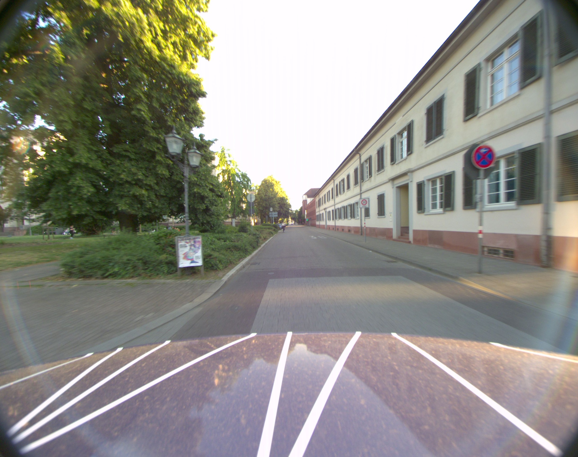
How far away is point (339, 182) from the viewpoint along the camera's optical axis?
2794 centimetres

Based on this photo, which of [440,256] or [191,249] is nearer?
[191,249]

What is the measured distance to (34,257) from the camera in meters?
9.45

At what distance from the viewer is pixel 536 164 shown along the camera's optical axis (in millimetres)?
5493

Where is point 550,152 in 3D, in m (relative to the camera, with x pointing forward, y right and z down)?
(5.15, 6.61, -1.98)

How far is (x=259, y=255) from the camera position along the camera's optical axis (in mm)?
11290

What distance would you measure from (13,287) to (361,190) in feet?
67.3

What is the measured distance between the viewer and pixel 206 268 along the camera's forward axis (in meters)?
6.80

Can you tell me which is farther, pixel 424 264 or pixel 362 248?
pixel 362 248

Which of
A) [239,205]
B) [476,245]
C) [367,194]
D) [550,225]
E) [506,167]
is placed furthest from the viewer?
[239,205]

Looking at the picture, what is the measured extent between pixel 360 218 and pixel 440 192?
8.50m

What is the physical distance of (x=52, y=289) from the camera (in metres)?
5.44

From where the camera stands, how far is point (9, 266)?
7.74 meters

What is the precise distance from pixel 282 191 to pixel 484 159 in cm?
7279

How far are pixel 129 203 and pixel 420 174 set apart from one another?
15.0 m

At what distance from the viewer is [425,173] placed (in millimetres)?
10029

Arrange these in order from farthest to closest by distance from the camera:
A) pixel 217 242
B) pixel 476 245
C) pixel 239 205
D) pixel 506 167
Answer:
pixel 239 205 > pixel 217 242 > pixel 476 245 > pixel 506 167

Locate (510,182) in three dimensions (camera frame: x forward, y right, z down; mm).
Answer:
(6365, 6902, -1512)

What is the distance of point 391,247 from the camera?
11.1 metres

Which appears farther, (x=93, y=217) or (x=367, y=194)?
(x=367, y=194)

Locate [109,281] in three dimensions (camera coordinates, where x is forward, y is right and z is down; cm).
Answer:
(578, -514, 143)

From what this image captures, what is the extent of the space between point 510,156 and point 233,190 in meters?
41.1

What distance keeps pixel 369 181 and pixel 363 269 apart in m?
12.2
